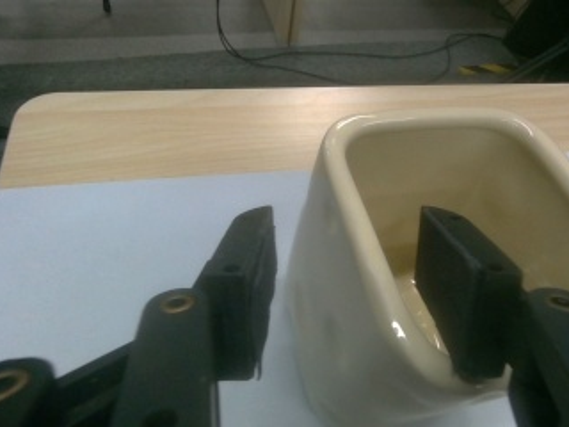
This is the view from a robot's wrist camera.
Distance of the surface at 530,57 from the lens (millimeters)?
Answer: About 1353 millimeters from the camera.
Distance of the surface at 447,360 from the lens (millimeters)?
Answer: About 73 millimeters from the camera.
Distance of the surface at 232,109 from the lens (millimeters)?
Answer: About 288 millimeters from the camera.
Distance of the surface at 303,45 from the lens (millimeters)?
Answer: About 1420 millimeters from the camera.
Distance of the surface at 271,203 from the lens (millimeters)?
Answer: About 218 millimeters from the camera.
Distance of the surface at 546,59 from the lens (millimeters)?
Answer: About 1262 millimeters from the camera.
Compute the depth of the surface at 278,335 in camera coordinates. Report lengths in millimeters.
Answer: Close to 179 millimeters.
